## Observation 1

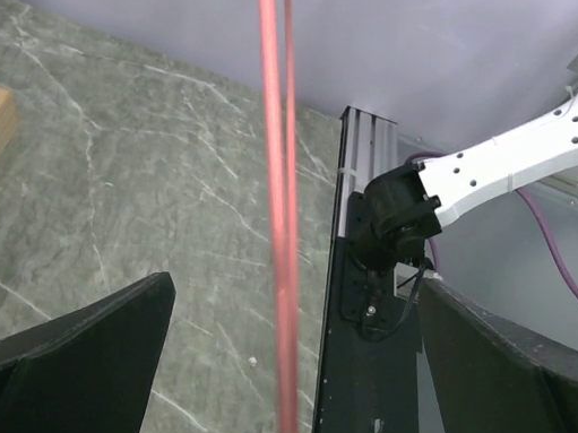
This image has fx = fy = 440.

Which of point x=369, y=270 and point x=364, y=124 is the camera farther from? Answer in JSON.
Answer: {"value": "point x=364, y=124"}
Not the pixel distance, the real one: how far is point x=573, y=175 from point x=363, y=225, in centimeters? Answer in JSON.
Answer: {"value_cm": 56.8}
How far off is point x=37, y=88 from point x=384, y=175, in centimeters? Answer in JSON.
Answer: {"value_cm": 44.4}
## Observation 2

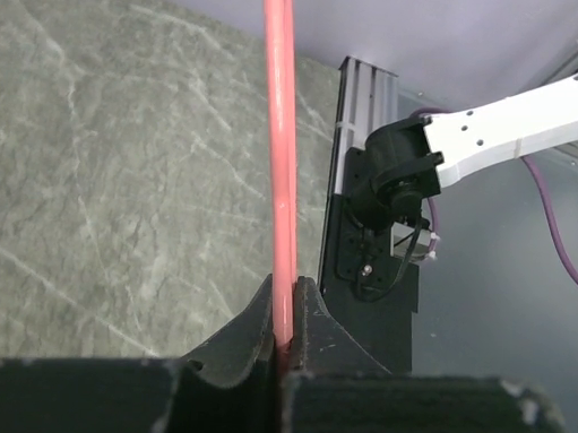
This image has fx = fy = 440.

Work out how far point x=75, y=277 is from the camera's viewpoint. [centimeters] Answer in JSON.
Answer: {"value_cm": 42.0}
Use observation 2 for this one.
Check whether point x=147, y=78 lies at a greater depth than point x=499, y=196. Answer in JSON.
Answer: {"value": false}
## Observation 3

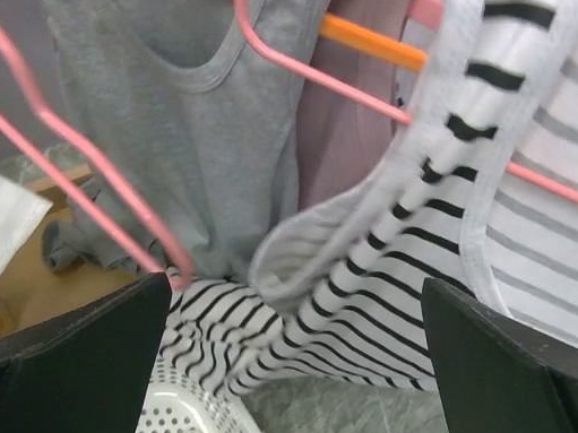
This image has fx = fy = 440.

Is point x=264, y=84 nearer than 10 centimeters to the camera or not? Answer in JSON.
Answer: {"value": false}
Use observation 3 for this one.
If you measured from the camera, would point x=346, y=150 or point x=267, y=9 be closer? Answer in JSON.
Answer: {"value": "point x=267, y=9"}
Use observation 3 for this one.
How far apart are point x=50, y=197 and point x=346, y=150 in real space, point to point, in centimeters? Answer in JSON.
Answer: {"value_cm": 37.1}
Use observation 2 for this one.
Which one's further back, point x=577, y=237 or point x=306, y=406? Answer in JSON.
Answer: {"value": "point x=577, y=237"}
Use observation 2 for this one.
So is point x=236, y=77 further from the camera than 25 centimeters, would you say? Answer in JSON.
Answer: {"value": true}
